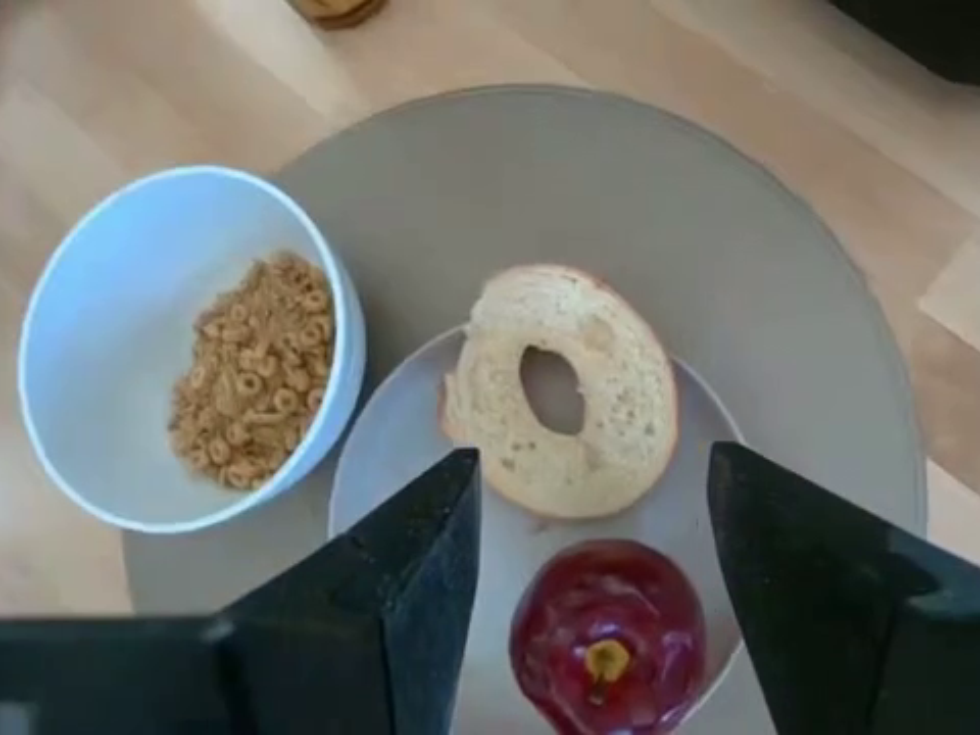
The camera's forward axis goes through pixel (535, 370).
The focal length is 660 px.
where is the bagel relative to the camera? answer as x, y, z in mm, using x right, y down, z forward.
(13, 8, 281)

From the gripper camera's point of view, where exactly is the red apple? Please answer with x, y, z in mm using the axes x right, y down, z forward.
(24, 82, 204)

